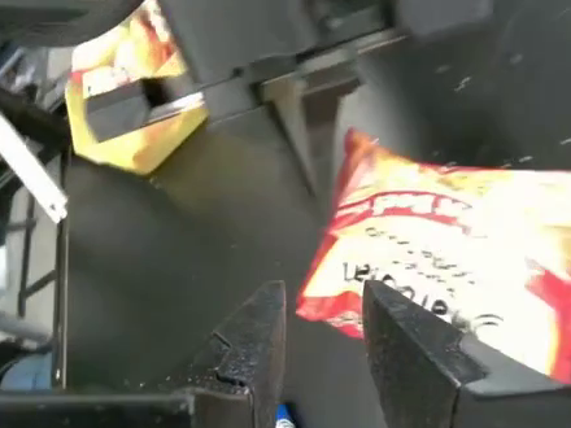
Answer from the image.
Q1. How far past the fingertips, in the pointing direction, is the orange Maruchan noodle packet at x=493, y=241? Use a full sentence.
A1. Counting only the direction the gripper points, the orange Maruchan noodle packet at x=493, y=241 is ahead of the jaw tips by 8 cm.

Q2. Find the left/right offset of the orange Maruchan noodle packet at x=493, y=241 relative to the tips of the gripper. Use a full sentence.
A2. The off-center distance of the orange Maruchan noodle packet at x=493, y=241 from the gripper centerline is 8 cm right.

